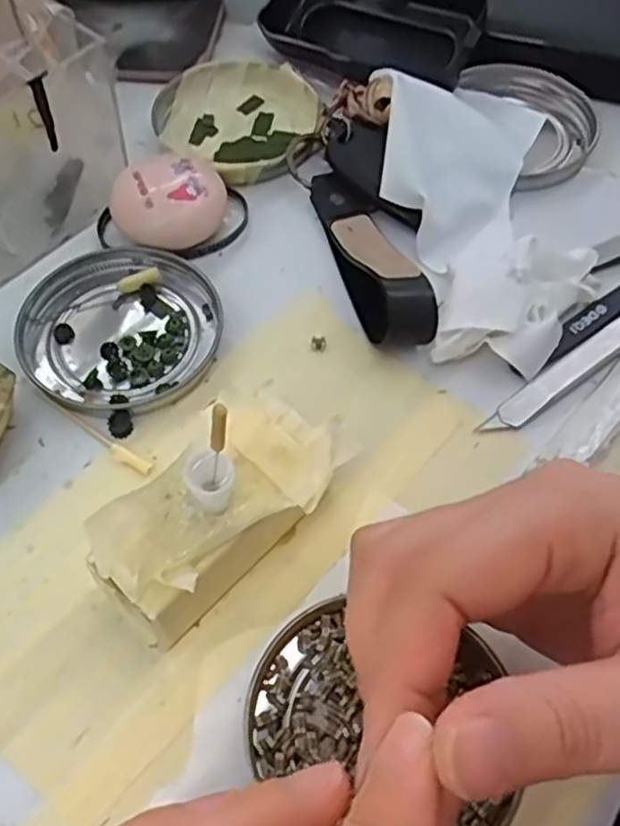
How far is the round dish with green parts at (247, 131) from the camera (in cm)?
34.6
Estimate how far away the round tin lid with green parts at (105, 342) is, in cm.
28.5
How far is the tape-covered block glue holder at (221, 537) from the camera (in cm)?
22.6
